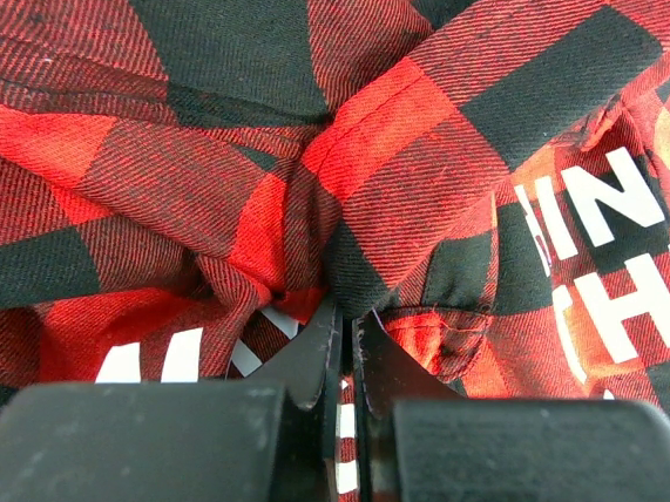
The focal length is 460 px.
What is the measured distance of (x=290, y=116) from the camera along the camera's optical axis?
12.1cm

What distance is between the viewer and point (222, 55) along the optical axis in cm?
10.8

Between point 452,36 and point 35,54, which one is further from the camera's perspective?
point 452,36

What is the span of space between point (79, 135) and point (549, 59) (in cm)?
11.0

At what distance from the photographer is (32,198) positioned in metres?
0.101

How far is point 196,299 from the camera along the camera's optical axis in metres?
0.130

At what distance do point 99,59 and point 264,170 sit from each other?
45mm

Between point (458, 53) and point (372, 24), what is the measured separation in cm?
2.4

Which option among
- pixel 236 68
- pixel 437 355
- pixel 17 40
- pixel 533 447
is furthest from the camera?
pixel 437 355

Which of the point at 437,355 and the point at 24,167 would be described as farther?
the point at 437,355

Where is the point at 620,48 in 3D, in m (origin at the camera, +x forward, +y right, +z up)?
(0.109, 0.069, 0.049)

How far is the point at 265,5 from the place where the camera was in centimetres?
11.0

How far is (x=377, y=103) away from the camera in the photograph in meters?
0.119

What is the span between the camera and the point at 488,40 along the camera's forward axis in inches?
4.42

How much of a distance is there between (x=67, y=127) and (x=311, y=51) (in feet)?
0.197

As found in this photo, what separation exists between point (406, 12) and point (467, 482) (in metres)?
0.123

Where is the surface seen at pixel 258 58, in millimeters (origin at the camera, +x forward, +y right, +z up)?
(112, -19, 48)

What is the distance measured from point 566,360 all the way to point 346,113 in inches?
4.95

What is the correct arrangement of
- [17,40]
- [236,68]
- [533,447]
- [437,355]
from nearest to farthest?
[533,447], [17,40], [236,68], [437,355]

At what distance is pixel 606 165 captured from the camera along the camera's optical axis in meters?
0.188

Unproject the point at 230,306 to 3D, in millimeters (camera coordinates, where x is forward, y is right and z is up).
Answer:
(123, -28, -15)

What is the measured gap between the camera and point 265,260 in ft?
0.410
